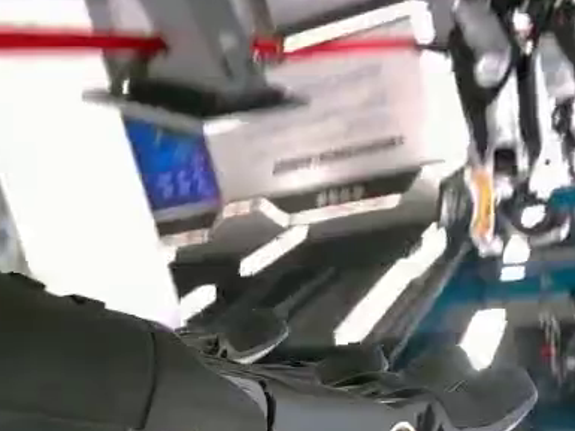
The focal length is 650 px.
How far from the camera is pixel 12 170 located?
3.314m

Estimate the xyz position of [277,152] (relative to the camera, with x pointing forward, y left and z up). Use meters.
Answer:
(8.785, 0.111, 0.850)

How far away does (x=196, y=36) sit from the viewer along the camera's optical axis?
1.420 m

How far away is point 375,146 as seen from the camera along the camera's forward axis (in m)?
8.132

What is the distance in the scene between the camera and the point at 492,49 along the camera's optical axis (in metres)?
1.802

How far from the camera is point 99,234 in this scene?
12.204ft

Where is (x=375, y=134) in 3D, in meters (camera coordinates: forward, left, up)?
(8.086, -1.130, 1.020)

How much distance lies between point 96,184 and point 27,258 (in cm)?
64.6

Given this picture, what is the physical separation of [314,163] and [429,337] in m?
4.576

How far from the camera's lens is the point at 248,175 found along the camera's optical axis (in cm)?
907.1

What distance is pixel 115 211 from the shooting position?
3.858 metres

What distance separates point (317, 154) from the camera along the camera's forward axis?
8520 millimetres

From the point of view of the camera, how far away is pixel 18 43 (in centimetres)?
119.5

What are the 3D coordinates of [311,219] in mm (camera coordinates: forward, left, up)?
(8689, -347, -55)
